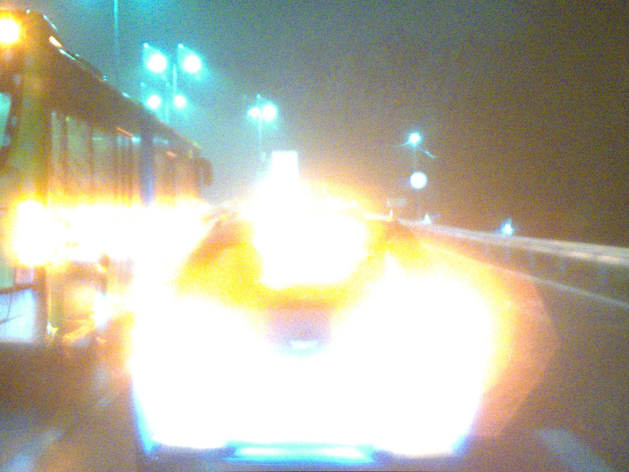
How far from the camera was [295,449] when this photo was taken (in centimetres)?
614

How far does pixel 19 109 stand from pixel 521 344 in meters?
6.97

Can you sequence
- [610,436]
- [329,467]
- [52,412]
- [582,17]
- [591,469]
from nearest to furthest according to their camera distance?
[329,467] → [591,469] → [610,436] → [52,412] → [582,17]

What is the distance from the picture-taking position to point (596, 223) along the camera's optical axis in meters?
43.0

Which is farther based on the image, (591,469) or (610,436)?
(610,436)

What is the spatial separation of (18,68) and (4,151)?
0.65 meters

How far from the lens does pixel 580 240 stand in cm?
4311

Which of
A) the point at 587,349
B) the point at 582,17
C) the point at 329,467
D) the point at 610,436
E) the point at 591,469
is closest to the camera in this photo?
the point at 329,467

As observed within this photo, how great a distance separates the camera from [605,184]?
43685 mm

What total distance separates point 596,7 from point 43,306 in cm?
2473

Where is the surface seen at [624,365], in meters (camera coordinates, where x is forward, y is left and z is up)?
(13.63, -3.14, -1.30)

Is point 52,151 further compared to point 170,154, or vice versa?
point 170,154

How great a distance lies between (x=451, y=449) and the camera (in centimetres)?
632

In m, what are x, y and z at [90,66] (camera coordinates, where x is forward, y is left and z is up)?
(13.57, 2.26, 1.70)

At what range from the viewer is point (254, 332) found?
20.5 ft

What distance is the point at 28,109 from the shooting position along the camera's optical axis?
1049 centimetres

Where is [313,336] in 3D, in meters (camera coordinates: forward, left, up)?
(6.22, 0.01, -0.46)

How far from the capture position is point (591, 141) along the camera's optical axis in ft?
147

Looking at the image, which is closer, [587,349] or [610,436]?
[610,436]

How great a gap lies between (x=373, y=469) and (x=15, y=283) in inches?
200

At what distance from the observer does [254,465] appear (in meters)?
6.25

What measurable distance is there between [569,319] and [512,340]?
13.7 feet

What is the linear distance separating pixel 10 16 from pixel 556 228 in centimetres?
4314
